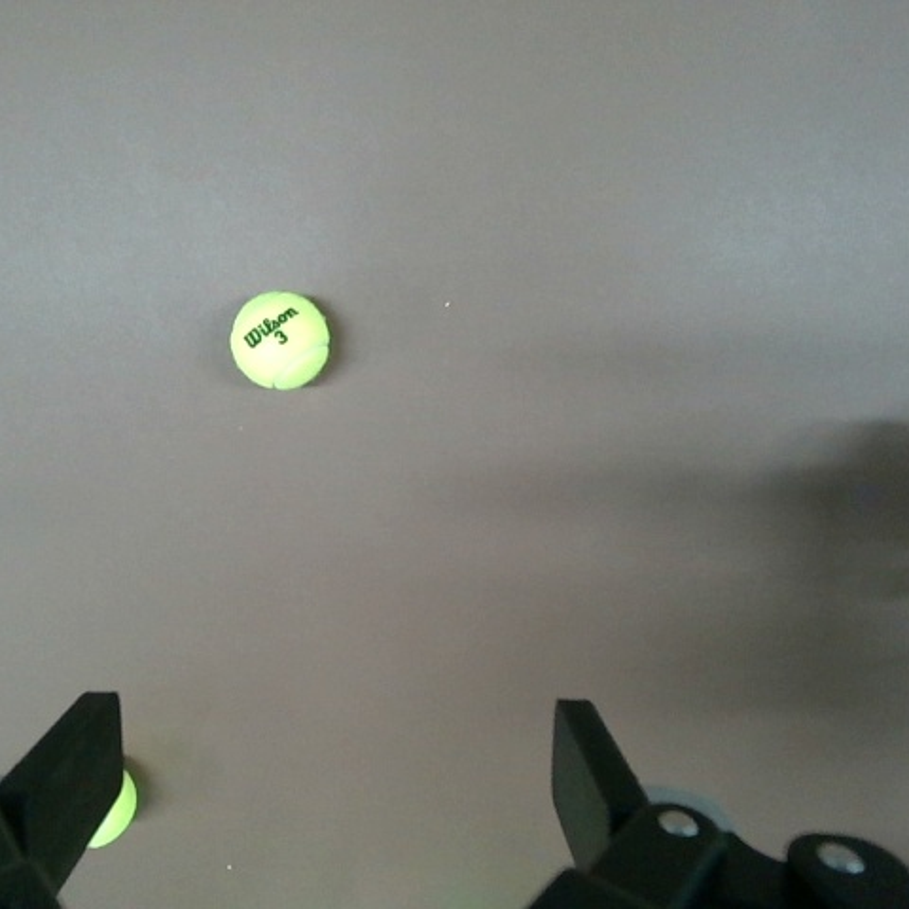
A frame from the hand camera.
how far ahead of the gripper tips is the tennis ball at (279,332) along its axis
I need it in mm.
344 mm.
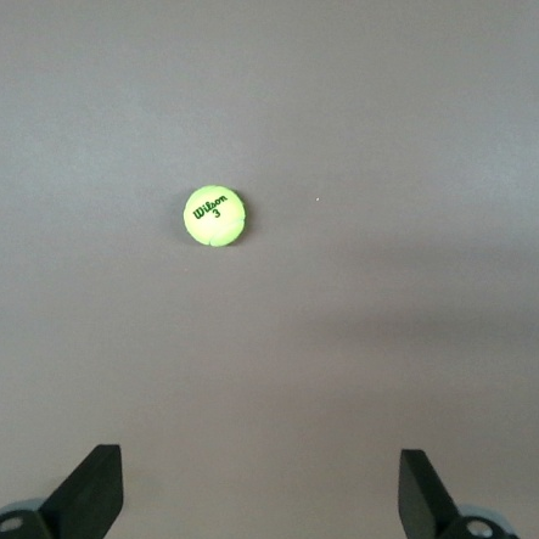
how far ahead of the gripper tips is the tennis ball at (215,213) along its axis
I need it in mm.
364 mm.
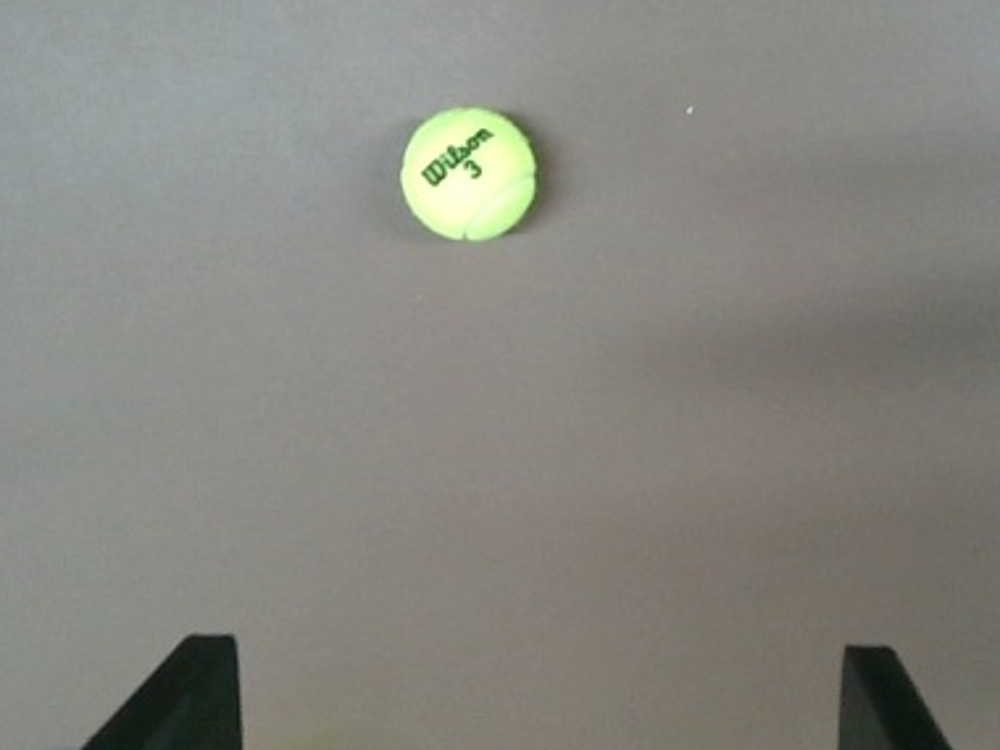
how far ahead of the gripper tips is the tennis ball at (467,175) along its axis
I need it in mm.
352 mm.
